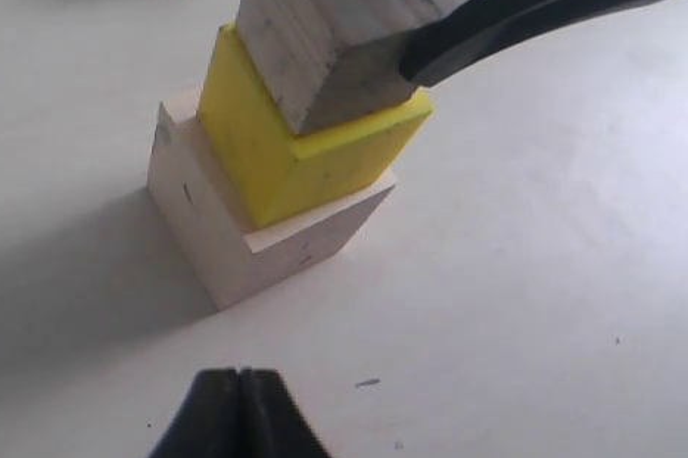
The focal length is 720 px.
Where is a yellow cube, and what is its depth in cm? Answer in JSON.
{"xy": [285, 174], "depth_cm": 25.8}
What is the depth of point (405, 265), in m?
0.395
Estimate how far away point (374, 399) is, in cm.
35.9
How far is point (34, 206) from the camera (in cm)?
37.2
